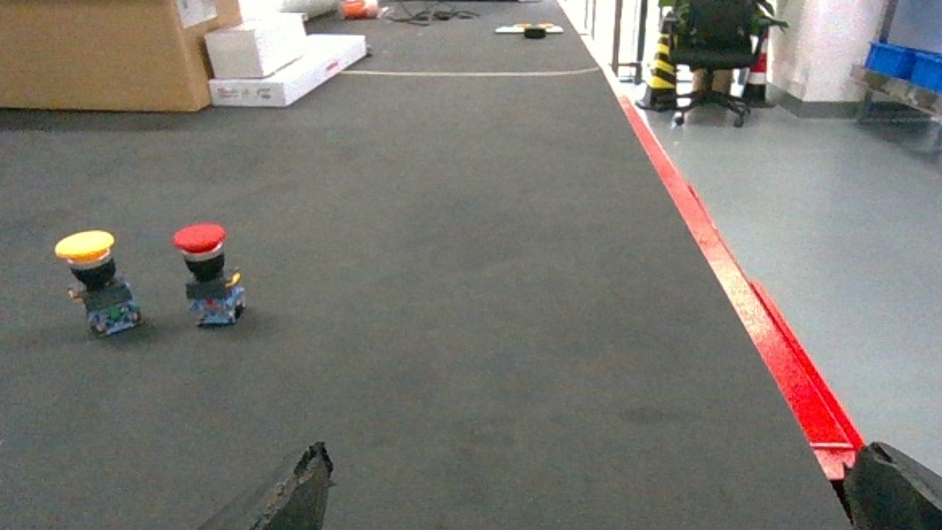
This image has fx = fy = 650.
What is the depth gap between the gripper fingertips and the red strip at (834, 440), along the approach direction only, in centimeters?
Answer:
Estimated 25.6cm.
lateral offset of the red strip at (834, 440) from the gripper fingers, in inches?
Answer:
Estimate: 7.7in to the right.
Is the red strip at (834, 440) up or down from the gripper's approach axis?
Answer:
Move the gripper down.
